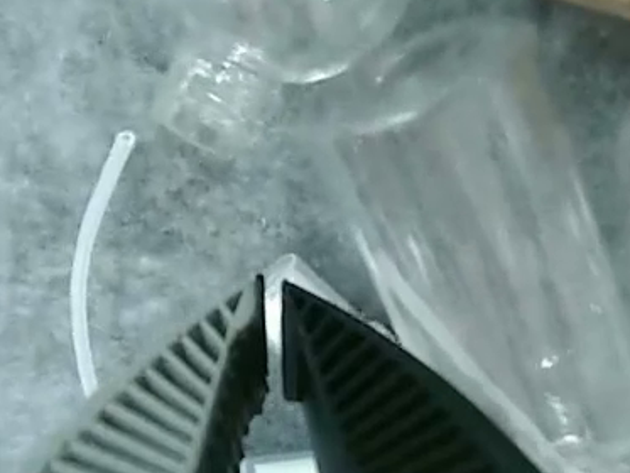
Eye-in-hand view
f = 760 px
- From this vantage point, how far off is the point at (162,4)?
- ~5.7 in
- From this vantage point, how far off is the point at (277,142)?
- ~6.0 in
- From this vantage point, how far off is the point at (362,205)?
- ~6.1 in
- From this vantage point, how far off is the point at (404,433)?
- ~3.9 in
- From this vantage point, how far off is the point at (233,404)?
- ~4.3 in
